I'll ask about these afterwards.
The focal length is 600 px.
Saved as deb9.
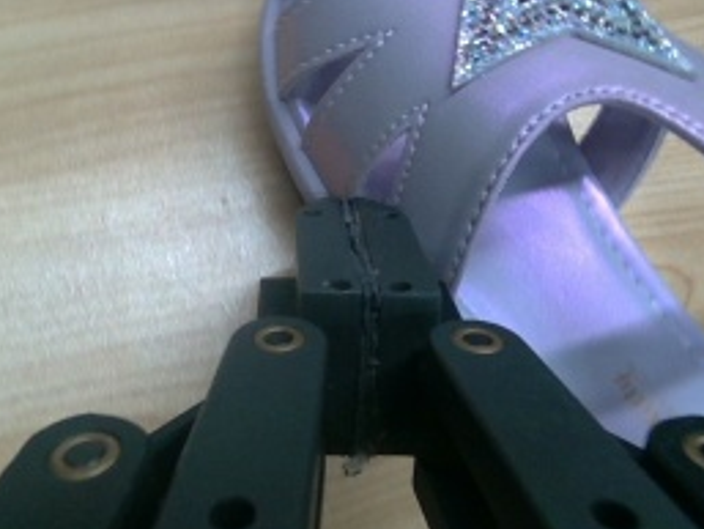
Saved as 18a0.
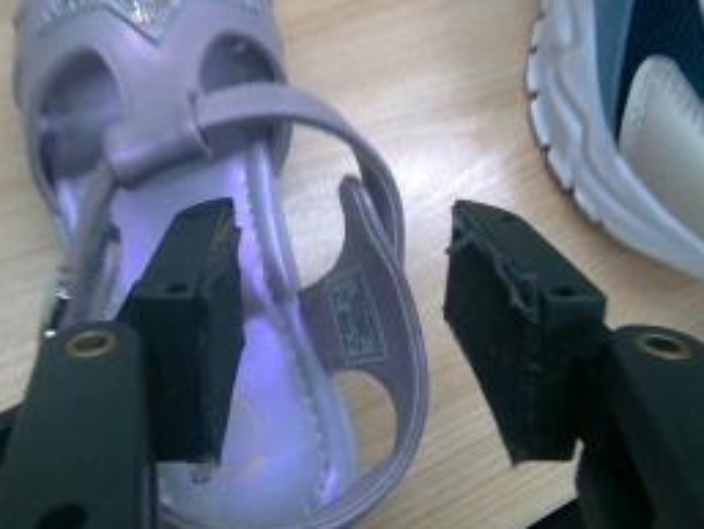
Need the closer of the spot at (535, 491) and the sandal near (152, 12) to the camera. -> sandal near (152, 12)
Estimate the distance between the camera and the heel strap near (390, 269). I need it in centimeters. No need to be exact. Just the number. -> 10
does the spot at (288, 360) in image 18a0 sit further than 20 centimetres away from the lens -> No
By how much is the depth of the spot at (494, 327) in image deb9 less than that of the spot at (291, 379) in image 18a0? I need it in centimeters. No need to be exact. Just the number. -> 6
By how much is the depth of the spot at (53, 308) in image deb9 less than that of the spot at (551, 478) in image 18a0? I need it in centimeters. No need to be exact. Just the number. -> 6
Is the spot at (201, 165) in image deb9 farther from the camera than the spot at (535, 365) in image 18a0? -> Yes
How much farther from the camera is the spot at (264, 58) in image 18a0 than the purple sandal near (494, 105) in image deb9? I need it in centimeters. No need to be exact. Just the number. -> 3
